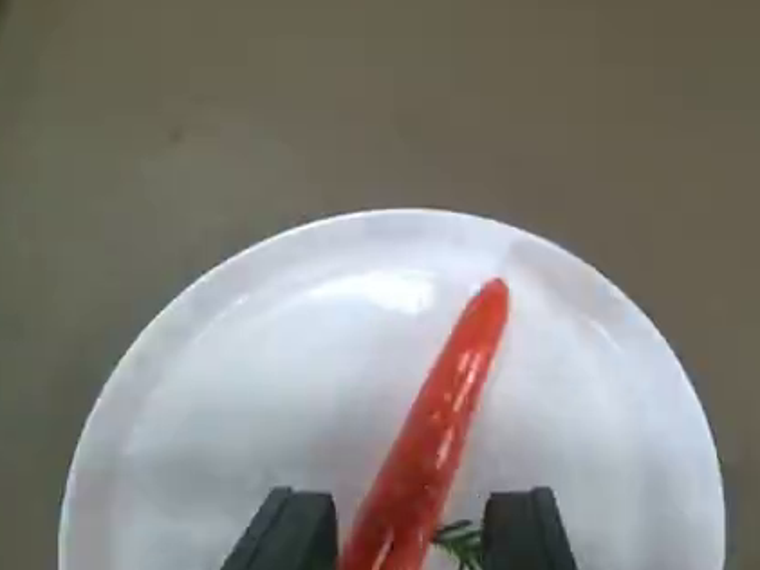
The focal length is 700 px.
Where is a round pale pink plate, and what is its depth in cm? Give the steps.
Location: (277, 376)
Endpoints: (87, 424), (705, 418)
Size in pixels = √((705 - 87)² + (424 - 418)²) = 618 px
Physical size ≈ 17.5 cm
Distance = focal length · physical size / size in pixels = 700 · 17.5 / 618 = 19.8 cm
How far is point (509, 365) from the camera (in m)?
0.21
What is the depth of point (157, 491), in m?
0.20
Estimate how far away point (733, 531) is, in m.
0.23
